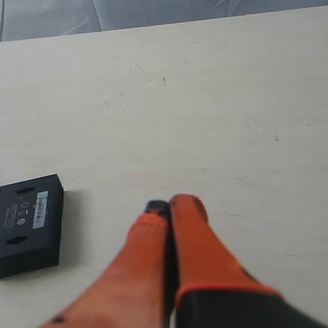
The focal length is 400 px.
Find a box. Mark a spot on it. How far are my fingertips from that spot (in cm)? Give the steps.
Where the fingertips would meet: at (172, 235), depth ≈ 12.0 cm
Box: at (25, 223), depth ≈ 33.1 cm
Forward = object depth - fingertip depth = 33.1 - 12.0 = 21.1 cm
Right of the fingertips ≈ -11.8 cm
Down from the fingertips ≈ 4.9 cm
Total distance = √(forward² + right² + down²) = √(21.1² + (-11.8)² + 4.9²) = 24.7 cm
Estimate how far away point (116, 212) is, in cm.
36.0
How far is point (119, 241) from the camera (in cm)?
33.3
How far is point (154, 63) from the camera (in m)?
0.572
